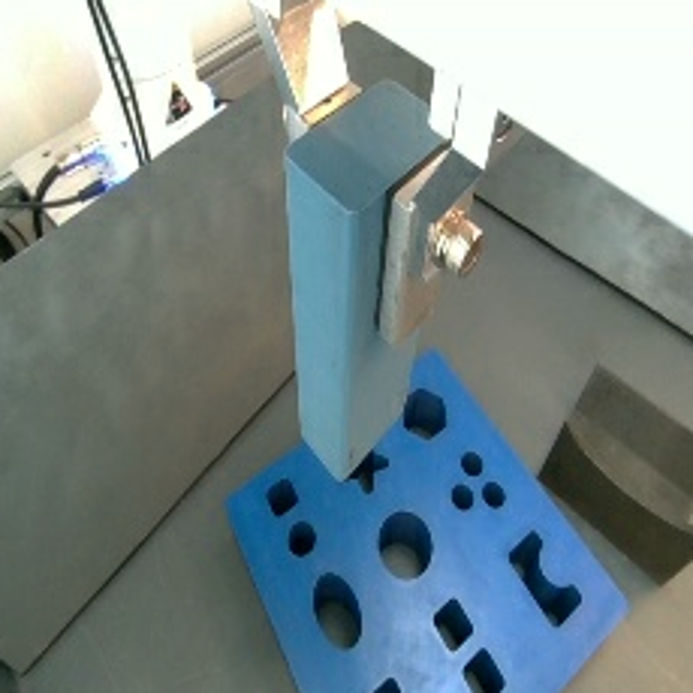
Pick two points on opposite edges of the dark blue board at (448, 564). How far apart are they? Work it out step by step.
Physical size ≈ 22.6 cm
Endpoints: (294, 677), (544, 494)
Size in the image = √((544 − 294)² + (677 − 494)²) = 310 px
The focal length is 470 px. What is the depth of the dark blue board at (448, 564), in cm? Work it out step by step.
Distance from the camera = focal length × physical size / size in the image = 470 × 22.6 / 310 = 34.3 cm
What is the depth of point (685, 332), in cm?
52.6
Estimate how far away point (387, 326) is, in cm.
14.2
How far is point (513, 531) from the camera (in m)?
0.374
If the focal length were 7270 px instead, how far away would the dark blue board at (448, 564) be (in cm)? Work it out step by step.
Distance from the camera = focal length × physical size / size in the image = 7270 × 22.6 / 310 = 530.0 cm
